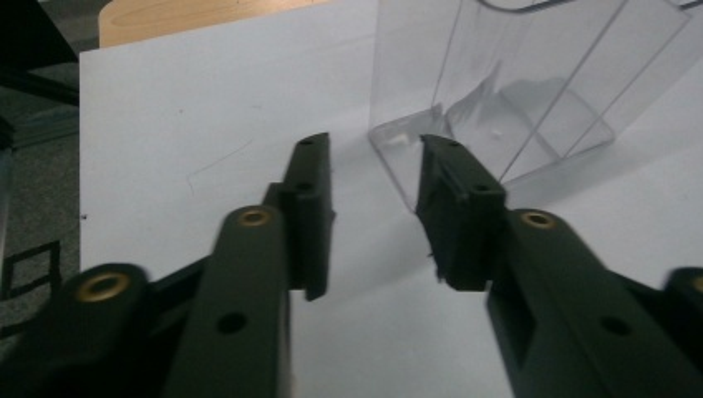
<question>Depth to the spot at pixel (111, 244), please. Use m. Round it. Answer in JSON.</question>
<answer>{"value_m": 0.15}</answer>
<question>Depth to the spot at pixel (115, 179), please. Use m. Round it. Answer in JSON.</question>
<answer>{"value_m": 0.17}</answer>
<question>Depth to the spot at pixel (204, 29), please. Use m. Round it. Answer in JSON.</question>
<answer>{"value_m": 0.23}</answer>
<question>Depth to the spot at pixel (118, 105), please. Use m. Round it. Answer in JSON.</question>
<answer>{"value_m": 0.20}</answer>
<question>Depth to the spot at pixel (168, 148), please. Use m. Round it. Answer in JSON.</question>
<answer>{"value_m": 0.18}</answer>
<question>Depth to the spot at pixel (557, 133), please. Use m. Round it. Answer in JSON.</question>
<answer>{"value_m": 0.17}</answer>
